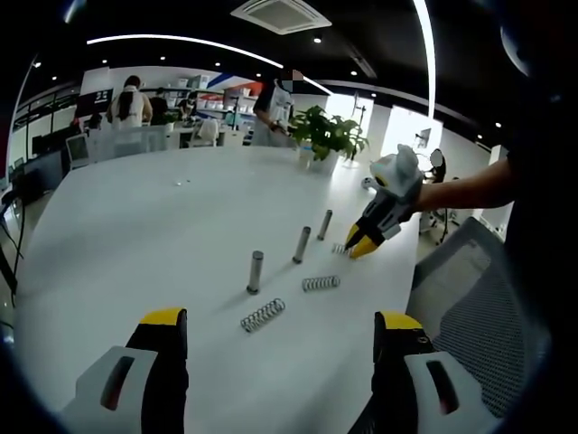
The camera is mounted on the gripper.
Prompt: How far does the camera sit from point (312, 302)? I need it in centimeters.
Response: The camera is 22.2 cm from point (312, 302).

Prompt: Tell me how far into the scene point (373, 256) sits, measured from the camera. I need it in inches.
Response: Somewhere near 13.4 in.

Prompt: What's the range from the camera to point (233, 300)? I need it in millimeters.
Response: The camera is 202 mm from point (233, 300).

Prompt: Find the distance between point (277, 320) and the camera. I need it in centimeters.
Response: I'd say 19.1 cm.

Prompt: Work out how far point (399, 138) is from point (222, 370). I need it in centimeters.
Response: I get 539.7 cm.

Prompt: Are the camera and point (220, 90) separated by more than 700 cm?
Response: No

